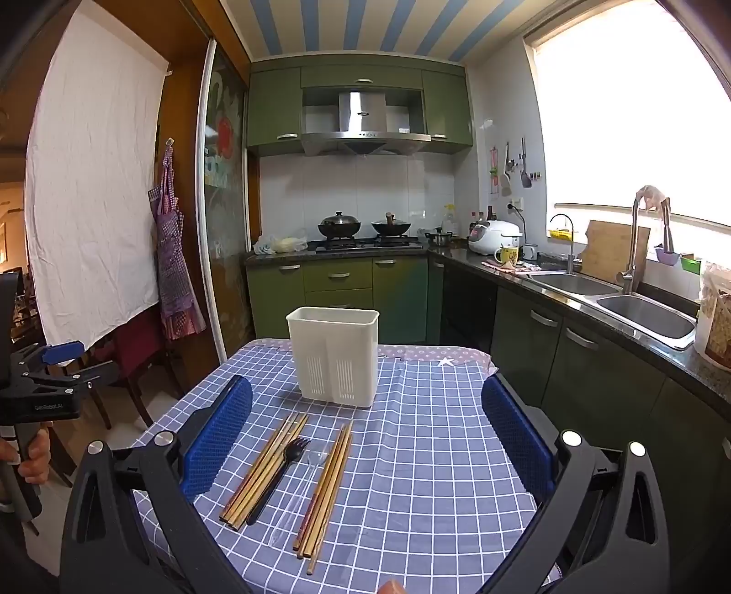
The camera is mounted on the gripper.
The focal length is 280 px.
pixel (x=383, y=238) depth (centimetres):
210
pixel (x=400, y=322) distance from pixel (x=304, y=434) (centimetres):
171
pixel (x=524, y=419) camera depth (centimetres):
8
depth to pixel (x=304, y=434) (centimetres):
40
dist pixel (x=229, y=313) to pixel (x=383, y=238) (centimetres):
123
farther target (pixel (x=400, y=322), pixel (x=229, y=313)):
pixel (x=400, y=322)
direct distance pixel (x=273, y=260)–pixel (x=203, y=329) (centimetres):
69
